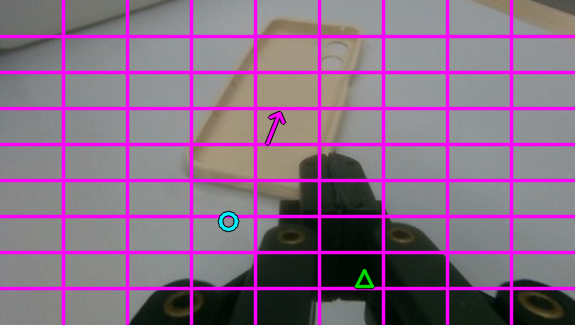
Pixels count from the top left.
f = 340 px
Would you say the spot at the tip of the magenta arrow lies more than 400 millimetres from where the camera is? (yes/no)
No
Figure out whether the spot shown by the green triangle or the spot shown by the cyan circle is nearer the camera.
The spot shown by the green triangle sits closer.
